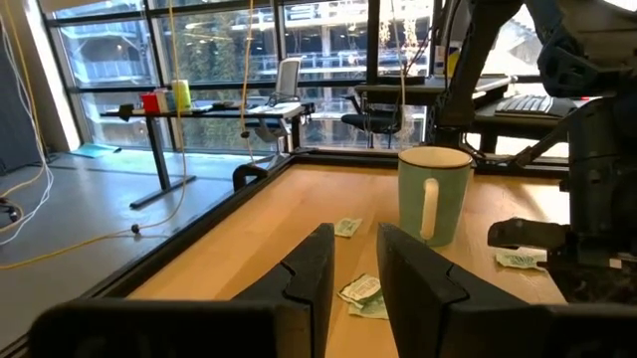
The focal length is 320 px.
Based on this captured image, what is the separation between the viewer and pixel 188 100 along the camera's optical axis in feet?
7.85

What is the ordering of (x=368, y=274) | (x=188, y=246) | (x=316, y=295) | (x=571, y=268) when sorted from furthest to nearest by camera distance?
(x=188, y=246) → (x=368, y=274) → (x=571, y=268) → (x=316, y=295)

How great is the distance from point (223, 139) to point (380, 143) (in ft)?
5.89

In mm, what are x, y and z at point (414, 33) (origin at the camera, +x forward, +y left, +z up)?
(2545, -740, 1187)

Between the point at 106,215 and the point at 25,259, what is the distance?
614 millimetres

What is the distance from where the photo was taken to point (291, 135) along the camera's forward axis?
2.74m

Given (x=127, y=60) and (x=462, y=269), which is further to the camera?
(x=127, y=60)

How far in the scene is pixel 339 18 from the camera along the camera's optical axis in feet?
9.48

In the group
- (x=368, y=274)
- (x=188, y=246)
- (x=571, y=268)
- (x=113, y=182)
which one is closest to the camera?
(x=571, y=268)

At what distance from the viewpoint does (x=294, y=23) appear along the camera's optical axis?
300.7 centimetres

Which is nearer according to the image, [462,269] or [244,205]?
[462,269]

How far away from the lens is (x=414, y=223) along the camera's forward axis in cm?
43.8

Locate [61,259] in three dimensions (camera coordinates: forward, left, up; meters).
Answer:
(1.993, 1.630, -0.480)

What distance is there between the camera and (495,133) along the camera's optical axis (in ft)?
3.07

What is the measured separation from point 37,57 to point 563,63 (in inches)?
190.87

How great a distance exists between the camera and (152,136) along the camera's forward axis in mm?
2695

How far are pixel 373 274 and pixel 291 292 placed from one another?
0.34 metres

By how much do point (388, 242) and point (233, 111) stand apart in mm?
2386

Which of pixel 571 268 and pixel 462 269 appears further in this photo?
pixel 571 268

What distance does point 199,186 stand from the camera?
306.8cm

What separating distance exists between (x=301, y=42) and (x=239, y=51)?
65.7 centimetres

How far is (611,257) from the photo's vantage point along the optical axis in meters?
0.24

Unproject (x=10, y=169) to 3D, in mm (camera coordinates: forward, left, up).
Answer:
(3450, 3366, 140)
